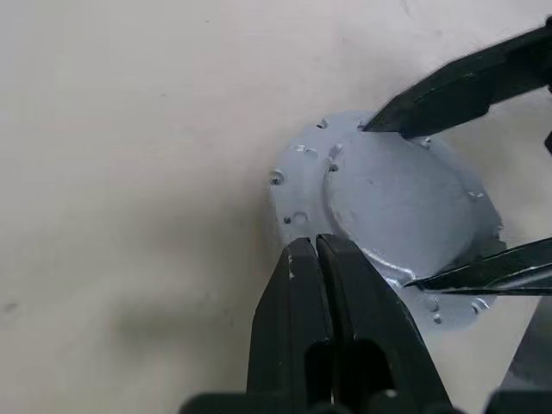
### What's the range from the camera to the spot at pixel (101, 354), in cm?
10.5cm.

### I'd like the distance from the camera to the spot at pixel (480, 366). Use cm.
13.1cm.

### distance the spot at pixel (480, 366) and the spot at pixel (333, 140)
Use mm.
107mm.

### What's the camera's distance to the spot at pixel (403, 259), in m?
0.116m.

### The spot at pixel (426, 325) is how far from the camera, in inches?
4.4in.

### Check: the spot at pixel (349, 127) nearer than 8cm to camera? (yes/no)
No.

